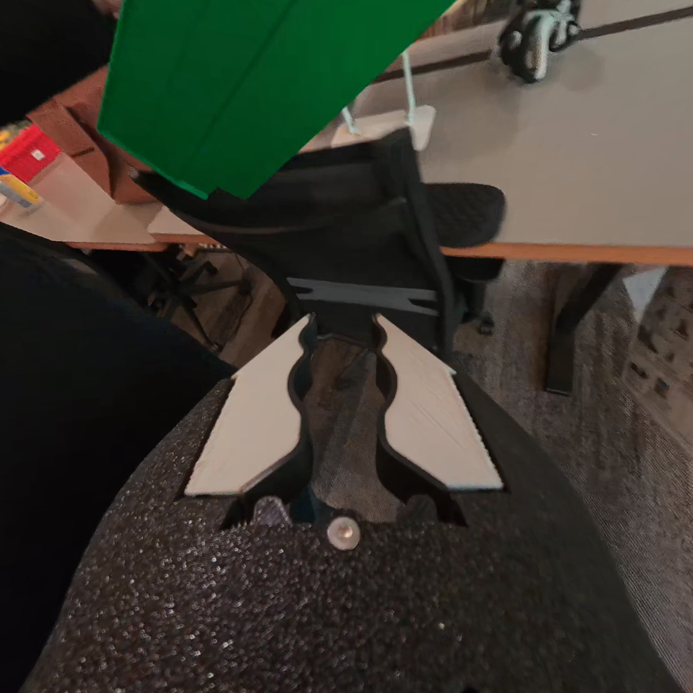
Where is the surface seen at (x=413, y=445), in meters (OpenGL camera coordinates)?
(0.017, -0.025, -0.072)

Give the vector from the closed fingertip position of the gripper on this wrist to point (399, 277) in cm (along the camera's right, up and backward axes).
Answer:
(11.0, 13.0, -45.0)

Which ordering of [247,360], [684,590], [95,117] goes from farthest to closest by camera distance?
[247,360] → [684,590] → [95,117]

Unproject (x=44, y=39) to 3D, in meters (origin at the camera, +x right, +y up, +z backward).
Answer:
(-0.246, 0.250, -0.237)

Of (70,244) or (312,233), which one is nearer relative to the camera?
(312,233)

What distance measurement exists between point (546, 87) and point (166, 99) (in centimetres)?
72.2

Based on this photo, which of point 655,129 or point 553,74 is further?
point 553,74

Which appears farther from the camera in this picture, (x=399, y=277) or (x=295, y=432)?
(x=399, y=277)

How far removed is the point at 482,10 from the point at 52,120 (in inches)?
116.18

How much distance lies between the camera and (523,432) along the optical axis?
7.6 centimetres

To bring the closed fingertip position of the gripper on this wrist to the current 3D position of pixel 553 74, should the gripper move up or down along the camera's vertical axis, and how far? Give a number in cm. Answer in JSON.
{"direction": "up", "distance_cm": 51.9}

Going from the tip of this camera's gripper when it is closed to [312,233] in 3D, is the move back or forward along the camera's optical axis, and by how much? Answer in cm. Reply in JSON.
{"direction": "forward", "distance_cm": 30.3}

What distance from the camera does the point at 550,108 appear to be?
1.741ft

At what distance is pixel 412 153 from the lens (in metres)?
0.28

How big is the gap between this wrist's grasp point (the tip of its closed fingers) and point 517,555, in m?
0.12

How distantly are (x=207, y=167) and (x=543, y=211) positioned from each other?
0.45 metres

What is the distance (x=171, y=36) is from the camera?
13.6 centimetres

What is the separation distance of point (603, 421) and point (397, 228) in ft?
3.39

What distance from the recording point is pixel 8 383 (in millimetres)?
142

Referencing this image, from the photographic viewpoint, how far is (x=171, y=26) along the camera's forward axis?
0.434 feet

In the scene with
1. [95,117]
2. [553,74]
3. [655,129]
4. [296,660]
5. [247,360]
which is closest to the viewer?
[296,660]

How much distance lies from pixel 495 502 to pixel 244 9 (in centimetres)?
20.7

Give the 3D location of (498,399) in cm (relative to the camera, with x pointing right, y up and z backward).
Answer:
(55.9, -19.4, -106.6)

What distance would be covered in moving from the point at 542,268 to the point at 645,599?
1109 millimetres

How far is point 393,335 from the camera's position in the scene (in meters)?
0.12

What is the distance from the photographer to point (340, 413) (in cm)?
122.5

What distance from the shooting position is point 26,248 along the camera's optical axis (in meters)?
0.21
